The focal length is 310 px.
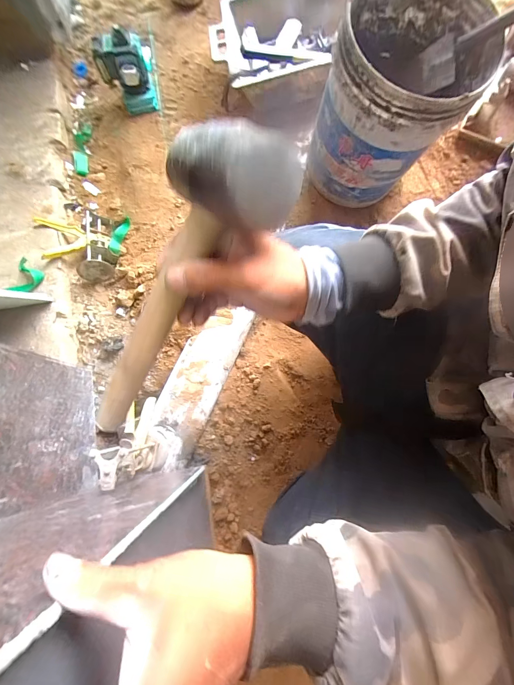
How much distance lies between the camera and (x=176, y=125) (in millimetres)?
954

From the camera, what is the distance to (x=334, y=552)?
8.68 inches

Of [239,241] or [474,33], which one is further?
[474,33]

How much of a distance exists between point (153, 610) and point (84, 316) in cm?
75.9

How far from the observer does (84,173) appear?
36.33 inches

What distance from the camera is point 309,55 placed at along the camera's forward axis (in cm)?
88.8

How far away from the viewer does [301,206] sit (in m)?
0.844

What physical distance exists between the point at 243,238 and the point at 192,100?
1.028m

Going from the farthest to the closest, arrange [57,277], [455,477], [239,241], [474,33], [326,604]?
[57,277] → [474,33] → [455,477] → [239,241] → [326,604]

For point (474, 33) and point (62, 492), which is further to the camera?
point (474, 33)

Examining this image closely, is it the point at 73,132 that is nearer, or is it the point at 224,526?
the point at 224,526

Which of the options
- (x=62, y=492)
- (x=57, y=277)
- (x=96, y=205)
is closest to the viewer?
(x=62, y=492)

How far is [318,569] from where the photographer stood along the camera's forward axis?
20.9 cm

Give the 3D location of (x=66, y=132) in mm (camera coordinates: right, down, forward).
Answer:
(-565, -625, 926)

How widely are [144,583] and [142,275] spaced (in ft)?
2.405

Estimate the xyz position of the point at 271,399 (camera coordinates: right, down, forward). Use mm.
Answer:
(35, 139, 759)

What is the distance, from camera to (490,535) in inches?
10.39

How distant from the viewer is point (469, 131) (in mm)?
974

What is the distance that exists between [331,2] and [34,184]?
1118mm

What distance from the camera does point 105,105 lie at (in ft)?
3.241

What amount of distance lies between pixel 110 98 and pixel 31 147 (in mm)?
312

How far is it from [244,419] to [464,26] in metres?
0.931

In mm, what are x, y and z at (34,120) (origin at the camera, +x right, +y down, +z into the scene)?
(-634, -632, 887)
